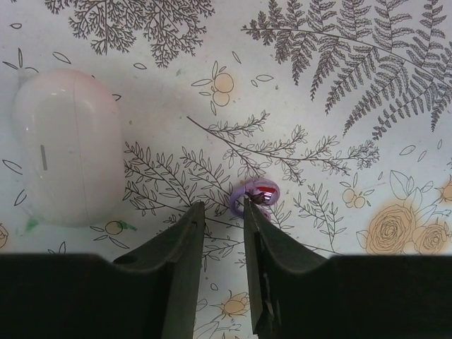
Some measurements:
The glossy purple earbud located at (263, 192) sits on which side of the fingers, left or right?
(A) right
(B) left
A
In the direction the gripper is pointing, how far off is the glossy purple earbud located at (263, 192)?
0.011 metres.
